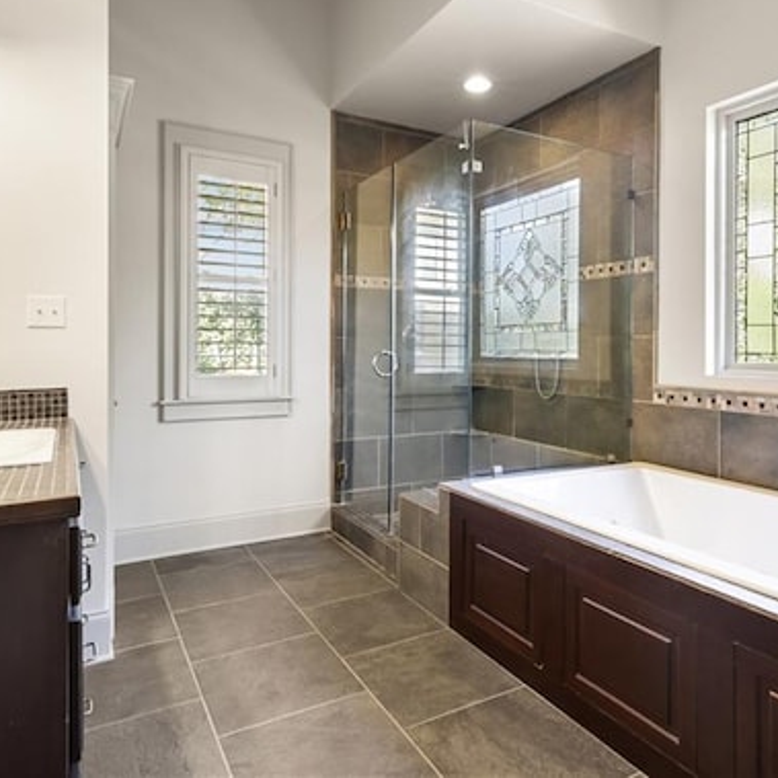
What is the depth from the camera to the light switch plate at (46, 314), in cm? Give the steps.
Edge pixels: (26, 313), (66, 313)
Actual size across the line of sight: about 13.6 cm
Apparent size = 66 - 26 = 40 px
Focal length: about 610 px
Depth = focal length * actual size / apparent size = 610 * 13.6 / 40 = 207.4 cm
